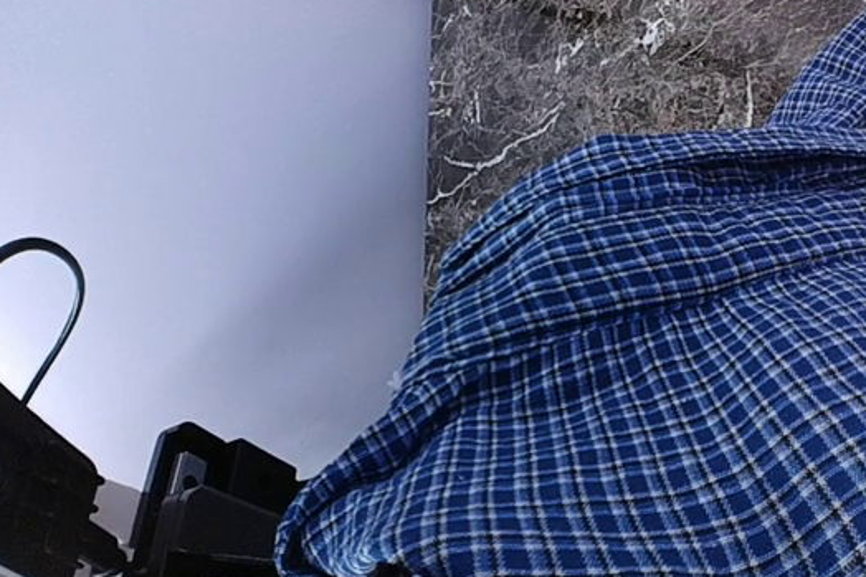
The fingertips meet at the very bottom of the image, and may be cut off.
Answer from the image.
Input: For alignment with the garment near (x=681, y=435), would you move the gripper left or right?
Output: right
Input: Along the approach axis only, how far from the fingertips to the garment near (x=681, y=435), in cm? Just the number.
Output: 2.0
